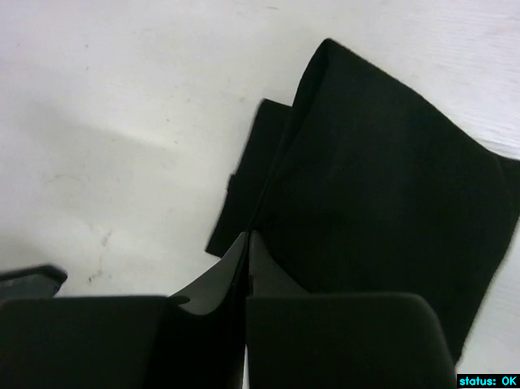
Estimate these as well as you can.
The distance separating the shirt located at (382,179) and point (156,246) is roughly 221 mm.
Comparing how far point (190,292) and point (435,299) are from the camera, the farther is point (435,299).
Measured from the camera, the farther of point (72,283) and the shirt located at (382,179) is point (72,283).
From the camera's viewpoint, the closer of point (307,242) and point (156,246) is point (307,242).
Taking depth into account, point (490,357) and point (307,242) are 164 mm apart.
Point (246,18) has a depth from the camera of 292 mm.
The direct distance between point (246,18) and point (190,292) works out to 283 mm.
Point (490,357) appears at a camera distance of 244 mm.
